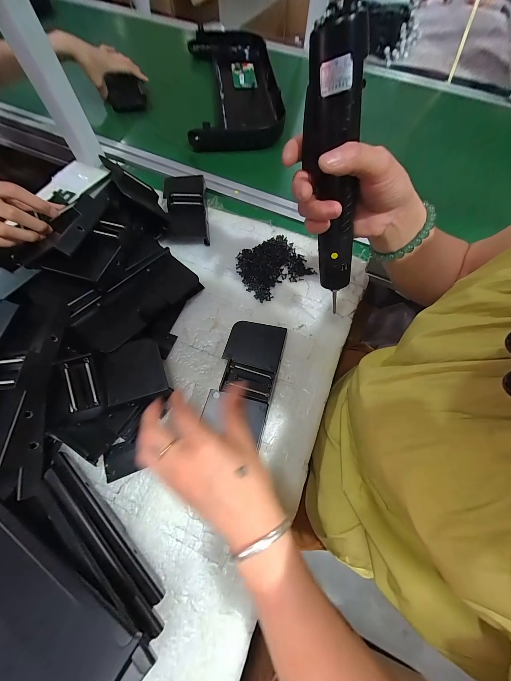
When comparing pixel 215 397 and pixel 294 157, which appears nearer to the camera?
pixel 294 157

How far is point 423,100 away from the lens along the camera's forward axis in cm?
73.5

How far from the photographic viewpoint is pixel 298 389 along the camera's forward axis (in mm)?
312

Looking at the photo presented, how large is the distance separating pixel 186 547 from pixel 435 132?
1264mm

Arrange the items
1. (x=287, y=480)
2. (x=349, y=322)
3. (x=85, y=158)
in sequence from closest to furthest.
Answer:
(x=287, y=480) < (x=349, y=322) < (x=85, y=158)

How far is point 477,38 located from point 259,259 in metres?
1.140

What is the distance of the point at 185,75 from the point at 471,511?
117.8 cm

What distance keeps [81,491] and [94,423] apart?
65 mm

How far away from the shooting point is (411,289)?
335mm

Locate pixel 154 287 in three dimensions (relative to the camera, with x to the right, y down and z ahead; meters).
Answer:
(-0.143, -0.075, 0.344)

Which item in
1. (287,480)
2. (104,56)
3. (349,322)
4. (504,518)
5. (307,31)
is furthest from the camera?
(307,31)

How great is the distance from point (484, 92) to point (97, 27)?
115.1cm

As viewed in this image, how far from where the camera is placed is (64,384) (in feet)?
0.849

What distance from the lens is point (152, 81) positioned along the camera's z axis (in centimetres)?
87.2

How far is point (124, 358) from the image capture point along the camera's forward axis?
288mm

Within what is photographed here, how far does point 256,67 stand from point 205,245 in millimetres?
605

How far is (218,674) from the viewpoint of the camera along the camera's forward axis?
8.25 inches

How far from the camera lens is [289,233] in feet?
1.382

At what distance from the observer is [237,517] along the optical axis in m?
0.189

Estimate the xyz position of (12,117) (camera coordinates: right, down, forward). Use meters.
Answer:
(-0.533, -0.490, 0.536)

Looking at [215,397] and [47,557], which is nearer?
[47,557]

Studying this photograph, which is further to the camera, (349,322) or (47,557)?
(349,322)

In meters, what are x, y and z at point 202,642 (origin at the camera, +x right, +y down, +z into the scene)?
(-0.047, 0.267, 0.216)
